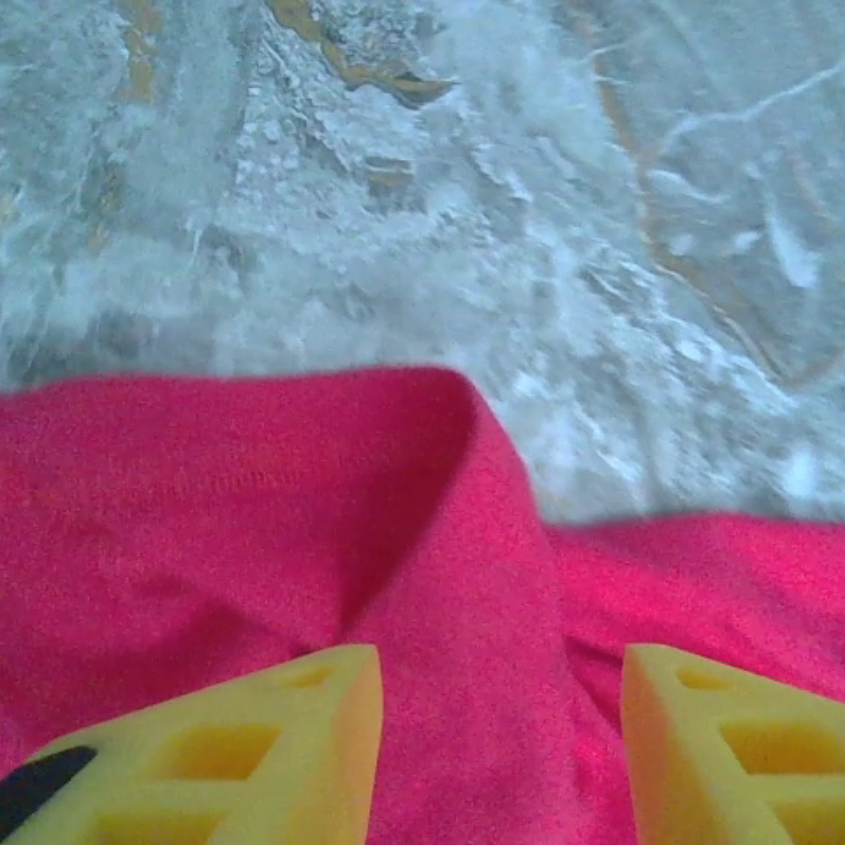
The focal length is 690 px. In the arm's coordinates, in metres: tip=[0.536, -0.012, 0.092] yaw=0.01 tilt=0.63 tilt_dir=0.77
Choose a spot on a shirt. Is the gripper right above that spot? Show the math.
Shirt: at (185, 511)
Going straight down, the gripper lands at: (394, 602)
Error right in the picture ≈ -0.037 m
Error up in the picture ≈ 0.018 m
Picture right, in the arm's axes = (cos(yaw), sin(yaw)) = (cos(0.01), sin(0.01)) = (1.000, 0.010)
Picture up, in the arm's axes = (-sin(yaw), cos(yaw)) = (-0.010, 1.000)
Move = error right × picture right + error up × picture up = -0.037 × (1.000, 0.010) + 0.018 × (-0.010, 1.000) = (-0.037, 0.018) m
Target = tip + move = (0.536, -0.012) + (-0.037, 0.018) = (0.499, 0.006) m
Length of the move = √((-0.037)² + 0.018²) = 0.041 m
Lined up (within 0.02 m)? 0.041 ≥ 0.02, so no
